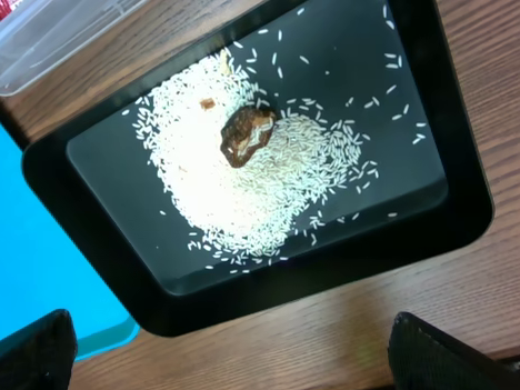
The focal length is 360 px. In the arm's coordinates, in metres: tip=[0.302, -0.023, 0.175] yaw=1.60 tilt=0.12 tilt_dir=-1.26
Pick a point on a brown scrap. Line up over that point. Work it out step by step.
Brown scrap: at (247, 131)
Where the gripper would land: (259, 141)
Offset right in the picture ≈ -0.008 m
Offset up in the picture ≈ 0.008 m
Picture right, in the arm's axes = (cos(yaw), sin(yaw)) = (cos(1.60), sin(1.60)) = (-0.029, 1.000)
Picture up, in the arm's axes = (-sin(yaw), cos(yaw)) = (-1.000, -0.029)
Move = offset right × picture right + offset up × picture up = -0.008 × (-0.029, 1.000) + 0.008 × (-1.000, -0.029) = (-0.008, -0.008) m
New position = tip + move = (0.302, -0.023) + (-0.008, -0.008) = (0.294, -0.031) m
Distance to move = √((-0.008)² + (-0.008)²) = 0.011 m
Already lined up (within 0.02 m)? 0.011 < 0.02, so yes
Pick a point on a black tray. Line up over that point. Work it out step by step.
Black tray: at (456, 217)
Where the gripper would land: (259, 141)
Offset right in the picture ≈ 0.138 m
Offset up in the picture ≈ -0.048 m
Picture right, in the arm's axes = (cos(yaw), sin(yaw)) = (cos(1.60), sin(1.60)) = (-0.029, 1.000)
Picture up, in the arm's axes = (-sin(yaw), cos(yaw)) = (-1.000, -0.029)
Move = offset right × picture right + offset up × picture up = 0.138 × (-0.029, 1.000) + (-0.048) × (-1.000, -0.029) = (0.044, 0.139) m
New position = tip + move = (0.302, -0.023) + (0.044, 0.139) = (0.346, 0.116) m
Distance to move = √(0.044² + 0.139²) = 0.146 m
Already lined up (within 0.02 m)? 0.146 ≥ 0.02, so no
